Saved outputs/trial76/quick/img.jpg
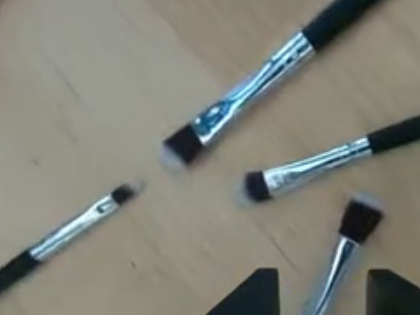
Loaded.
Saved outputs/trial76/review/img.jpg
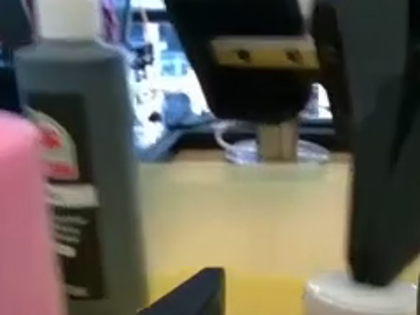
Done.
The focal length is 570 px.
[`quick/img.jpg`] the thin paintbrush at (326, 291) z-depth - 153 mm
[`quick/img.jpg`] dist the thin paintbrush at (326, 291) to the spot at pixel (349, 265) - 10 mm
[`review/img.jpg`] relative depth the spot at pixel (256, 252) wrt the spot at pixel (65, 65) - 107 mm
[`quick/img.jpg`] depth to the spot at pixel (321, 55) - 161 mm
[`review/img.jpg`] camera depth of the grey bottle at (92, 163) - 267 mm
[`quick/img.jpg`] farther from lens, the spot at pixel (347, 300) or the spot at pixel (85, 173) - The spot at pixel (85, 173)
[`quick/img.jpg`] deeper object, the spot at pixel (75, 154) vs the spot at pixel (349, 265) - The spot at pixel (75, 154)
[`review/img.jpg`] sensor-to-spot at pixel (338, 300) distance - 106 mm
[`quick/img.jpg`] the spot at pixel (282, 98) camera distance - 163 mm
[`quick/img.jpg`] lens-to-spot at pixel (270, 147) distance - 163 mm
